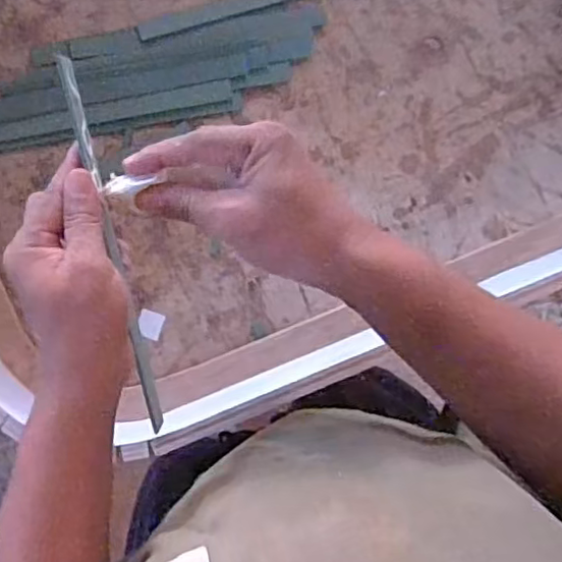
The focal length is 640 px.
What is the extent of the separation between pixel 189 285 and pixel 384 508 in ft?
1.073

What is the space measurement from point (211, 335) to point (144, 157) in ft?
0.857

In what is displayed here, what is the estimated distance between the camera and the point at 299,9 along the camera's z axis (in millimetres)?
612

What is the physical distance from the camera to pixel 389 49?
632mm

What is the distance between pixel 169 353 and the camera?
0.603m

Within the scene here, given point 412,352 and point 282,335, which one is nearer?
point 412,352

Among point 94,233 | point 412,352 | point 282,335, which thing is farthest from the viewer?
point 282,335

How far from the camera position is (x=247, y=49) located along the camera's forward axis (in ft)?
1.981

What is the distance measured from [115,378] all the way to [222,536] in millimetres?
109

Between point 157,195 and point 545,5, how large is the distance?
0.479m

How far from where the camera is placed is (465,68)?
0.650 m

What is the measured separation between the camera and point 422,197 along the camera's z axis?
63.9 cm

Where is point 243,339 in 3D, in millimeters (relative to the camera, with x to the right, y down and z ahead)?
(-40, 53, 610)

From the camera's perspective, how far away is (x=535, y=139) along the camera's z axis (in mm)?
659

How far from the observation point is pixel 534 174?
660 mm

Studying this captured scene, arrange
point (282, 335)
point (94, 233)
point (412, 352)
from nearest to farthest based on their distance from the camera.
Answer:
point (94, 233) → point (412, 352) → point (282, 335)

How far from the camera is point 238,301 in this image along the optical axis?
2.004 ft

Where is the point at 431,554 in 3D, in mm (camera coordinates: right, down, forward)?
(58, 111, 289)

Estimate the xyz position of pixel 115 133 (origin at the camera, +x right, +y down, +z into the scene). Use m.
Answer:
(-0.160, -0.141, 0.581)

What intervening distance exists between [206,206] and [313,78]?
0.297 meters

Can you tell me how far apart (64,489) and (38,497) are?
16mm
